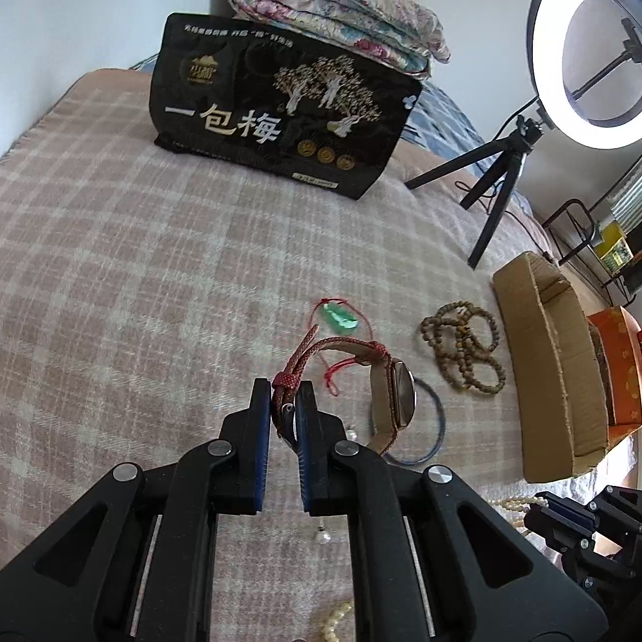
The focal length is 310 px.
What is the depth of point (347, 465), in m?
0.071
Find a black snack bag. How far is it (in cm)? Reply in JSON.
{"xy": [278, 101], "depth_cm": 22.6}
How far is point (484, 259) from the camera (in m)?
0.338
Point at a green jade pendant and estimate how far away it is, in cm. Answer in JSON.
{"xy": [341, 319], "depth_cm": 22.7}
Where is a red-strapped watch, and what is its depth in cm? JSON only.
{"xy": [393, 393], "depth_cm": 11.8}
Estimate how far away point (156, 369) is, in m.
0.174
